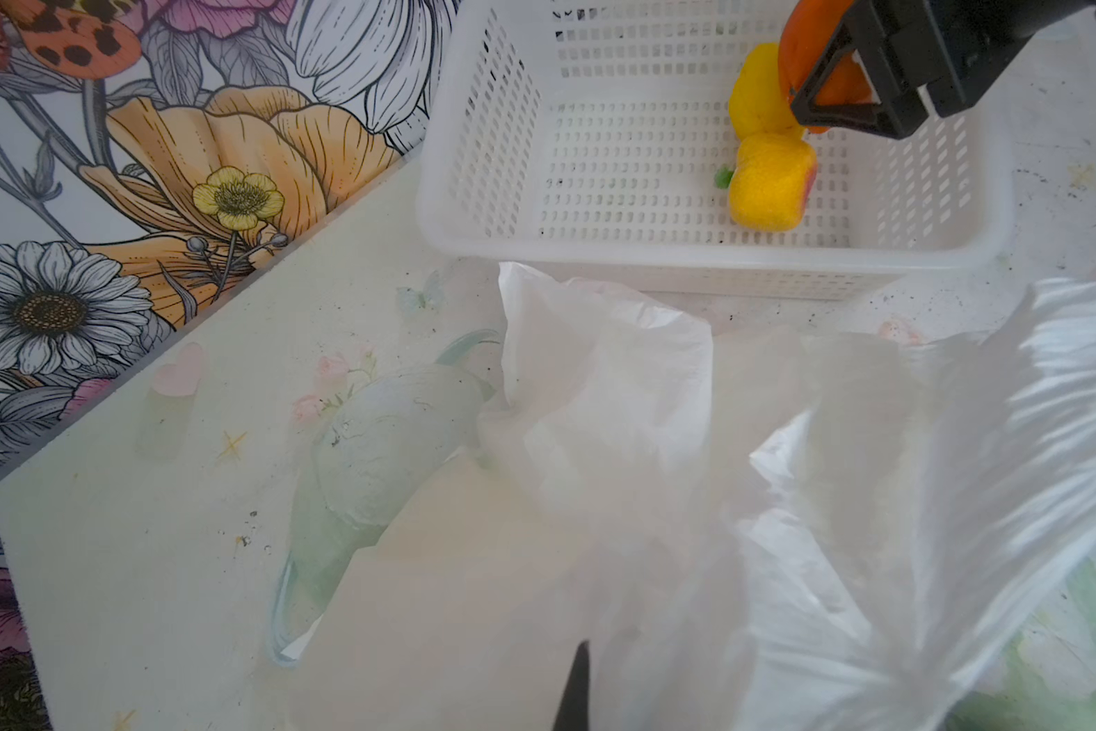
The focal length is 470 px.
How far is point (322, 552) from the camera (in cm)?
36.2
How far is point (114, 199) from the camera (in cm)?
36.3
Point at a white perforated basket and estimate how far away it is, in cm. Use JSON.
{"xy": [577, 146], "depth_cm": 42.7}
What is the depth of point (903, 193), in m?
0.334
